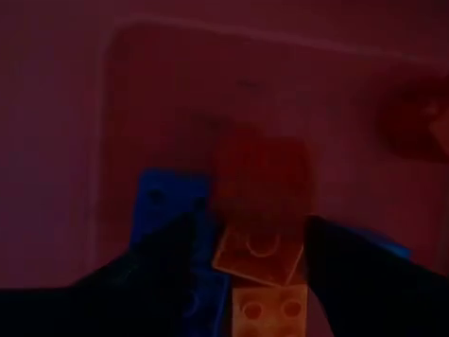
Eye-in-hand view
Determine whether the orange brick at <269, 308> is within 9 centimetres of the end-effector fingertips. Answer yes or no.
Yes

